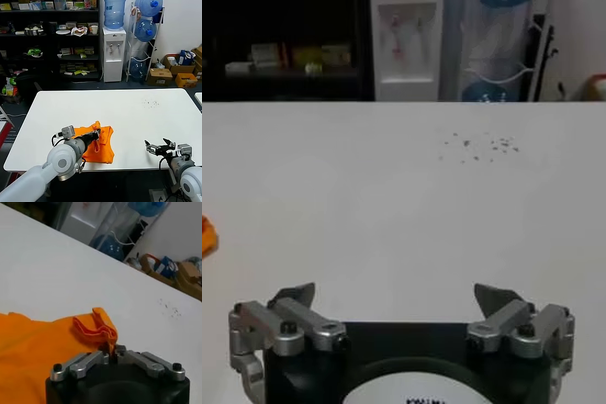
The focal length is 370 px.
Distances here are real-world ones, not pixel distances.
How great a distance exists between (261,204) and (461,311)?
0.26 m

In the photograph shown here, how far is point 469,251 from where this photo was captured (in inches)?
14.60

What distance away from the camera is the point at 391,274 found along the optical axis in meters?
0.34

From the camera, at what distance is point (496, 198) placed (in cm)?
43.9

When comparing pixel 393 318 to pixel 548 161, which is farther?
pixel 548 161

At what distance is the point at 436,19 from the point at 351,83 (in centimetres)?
65.6

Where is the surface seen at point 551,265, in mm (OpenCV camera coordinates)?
(141, 61, 357)

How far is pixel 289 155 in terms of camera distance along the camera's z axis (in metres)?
0.52

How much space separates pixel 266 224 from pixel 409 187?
17.6 centimetres

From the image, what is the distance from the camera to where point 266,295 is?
322mm

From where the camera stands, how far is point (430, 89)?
5.463ft

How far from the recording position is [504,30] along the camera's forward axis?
72.37 inches

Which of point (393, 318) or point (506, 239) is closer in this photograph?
point (393, 318)

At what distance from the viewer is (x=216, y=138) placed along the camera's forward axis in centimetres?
55.7

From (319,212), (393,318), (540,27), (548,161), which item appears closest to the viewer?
(393,318)

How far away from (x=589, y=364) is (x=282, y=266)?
27.4 cm

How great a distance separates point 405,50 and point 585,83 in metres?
1.02

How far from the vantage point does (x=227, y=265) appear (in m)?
0.35

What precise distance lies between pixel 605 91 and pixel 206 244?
1967mm

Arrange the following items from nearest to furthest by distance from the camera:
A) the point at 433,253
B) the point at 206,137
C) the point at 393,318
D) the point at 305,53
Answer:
the point at 393,318
the point at 433,253
the point at 206,137
the point at 305,53

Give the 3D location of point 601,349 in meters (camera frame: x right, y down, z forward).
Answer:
(0.153, 0.114, 0.289)

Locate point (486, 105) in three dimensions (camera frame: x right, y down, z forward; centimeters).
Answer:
(14.1, -16.5, 63.8)
